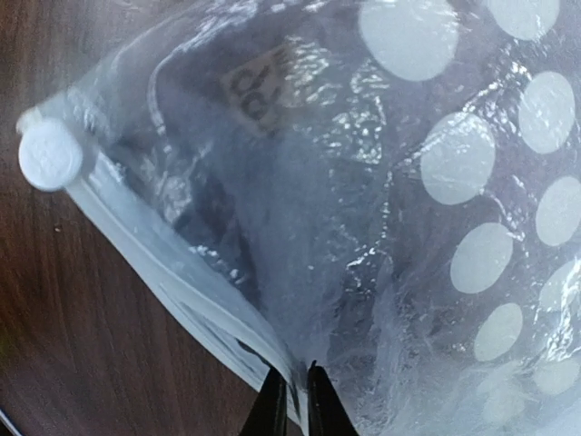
Looking through the camera, pixel 241,18 is about 2.6 inches away.
Taking depth into account, pixel 343,343 and pixel 469,186 are 2.7 inches apart.
The camera sees pixel 175,21 at a depth of 2.5 inches.
The camera sees pixel 369,32 at a depth of 2.8 inches.
The distance between the lens and pixel 267,65 is 2.8 inches.
The distance from the camera to pixel 362,251 is 3.6 inches.
The distance from the camera to pixel 469,186 is 3.5 inches.
Pixel 241,18 lies at a distance from pixel 362,251 of about 2.9 inches.
